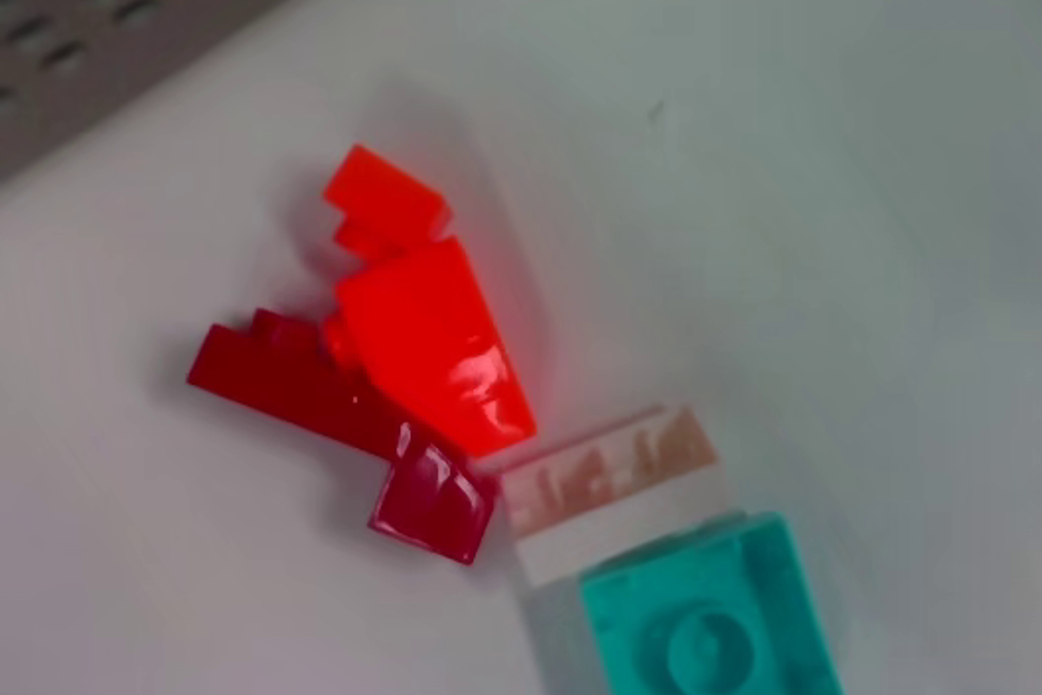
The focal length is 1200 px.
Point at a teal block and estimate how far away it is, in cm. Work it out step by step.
Position in the image: (713, 632)
Edges: (603, 666), (811, 598)
Span in the image = sqrt((811 - 603)**2 + (666 - 598)**2) = 219 px
True span ~ 3.2 cm
Depth = focal length * true span / span in the image = 1200 * 3.2 / 219 = 17.5 cm
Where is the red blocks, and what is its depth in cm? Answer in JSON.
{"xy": [407, 348], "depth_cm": 17.2}
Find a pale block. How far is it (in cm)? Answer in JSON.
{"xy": [602, 474], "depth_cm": 18.0}
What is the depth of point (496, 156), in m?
0.190
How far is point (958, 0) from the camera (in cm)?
19.8
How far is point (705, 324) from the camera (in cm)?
18.9
